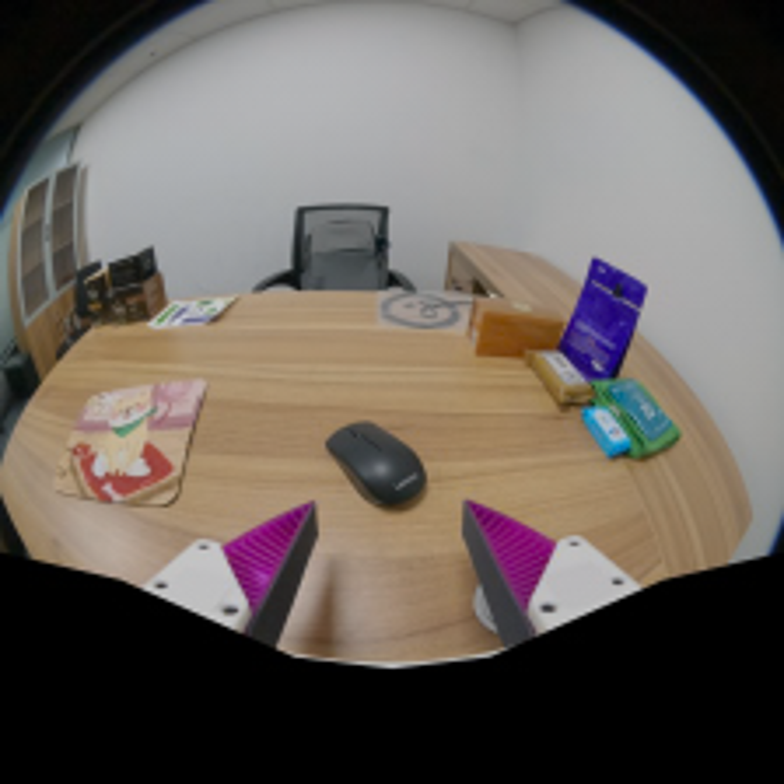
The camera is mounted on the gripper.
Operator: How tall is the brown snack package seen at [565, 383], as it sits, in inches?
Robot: 1.3 inches.
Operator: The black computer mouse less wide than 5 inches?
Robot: Yes.
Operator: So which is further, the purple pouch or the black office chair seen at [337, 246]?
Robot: The black office chair.
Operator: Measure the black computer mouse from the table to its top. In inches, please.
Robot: 1.3 inches.
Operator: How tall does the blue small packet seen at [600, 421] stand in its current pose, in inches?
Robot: 0.9 inches.
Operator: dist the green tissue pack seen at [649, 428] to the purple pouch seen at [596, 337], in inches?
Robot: 7.1 inches.
